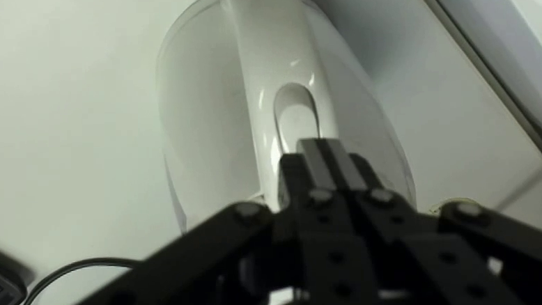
What's the 3D distance the point @ column 206, row 105 to pixel column 47, row 279 (m)? Just the number.
=> 0.351
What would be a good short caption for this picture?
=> Black gripper over a glossy white object
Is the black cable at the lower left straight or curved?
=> Curved
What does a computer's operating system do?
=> It manages the computer's hardware and lets other programs run on it.
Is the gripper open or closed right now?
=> The gripper looks closed, with its dark fingers together.
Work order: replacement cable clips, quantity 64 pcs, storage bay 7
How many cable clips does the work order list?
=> 64 pcs
How far off is the point @ column 206, row 105 from whoever took this picture (m)? Just the number.
=> 0.287
